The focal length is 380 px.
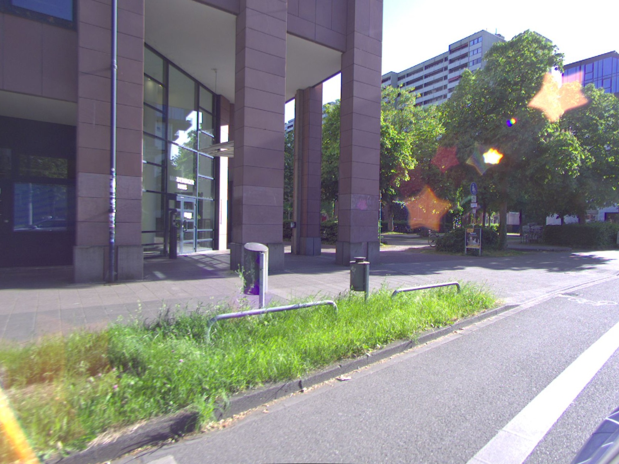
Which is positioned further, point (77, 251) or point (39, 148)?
point (39, 148)

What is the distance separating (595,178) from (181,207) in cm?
2258

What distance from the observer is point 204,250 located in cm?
1610

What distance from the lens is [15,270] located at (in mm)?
9274

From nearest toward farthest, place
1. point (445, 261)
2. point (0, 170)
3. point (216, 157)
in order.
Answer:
1. point (0, 170)
2. point (445, 261)
3. point (216, 157)

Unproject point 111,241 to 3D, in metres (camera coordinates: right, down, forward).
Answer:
(-4.24, 0.19, 8.24)

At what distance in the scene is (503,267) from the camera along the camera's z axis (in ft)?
43.8

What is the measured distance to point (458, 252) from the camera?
18505 millimetres

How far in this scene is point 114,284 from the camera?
7846mm

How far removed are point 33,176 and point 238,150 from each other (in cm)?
692

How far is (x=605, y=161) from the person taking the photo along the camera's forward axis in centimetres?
2268

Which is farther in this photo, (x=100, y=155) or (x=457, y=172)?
(x=457, y=172)

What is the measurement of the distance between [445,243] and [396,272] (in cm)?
962

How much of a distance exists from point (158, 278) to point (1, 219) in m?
4.57

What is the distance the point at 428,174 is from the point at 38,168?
27.7m

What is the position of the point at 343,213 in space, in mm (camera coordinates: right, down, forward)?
(1120, -588, 12625)

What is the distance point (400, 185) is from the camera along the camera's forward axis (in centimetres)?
3364

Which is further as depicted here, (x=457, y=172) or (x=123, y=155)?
(x=457, y=172)

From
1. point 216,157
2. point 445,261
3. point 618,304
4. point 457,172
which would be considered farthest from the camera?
point 457,172

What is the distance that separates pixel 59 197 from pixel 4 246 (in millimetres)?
1709

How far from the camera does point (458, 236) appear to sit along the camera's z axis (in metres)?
19.5

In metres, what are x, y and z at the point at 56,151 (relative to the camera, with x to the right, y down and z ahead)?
(-6.75, -2.07, 10.23)

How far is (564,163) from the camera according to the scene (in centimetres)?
1640
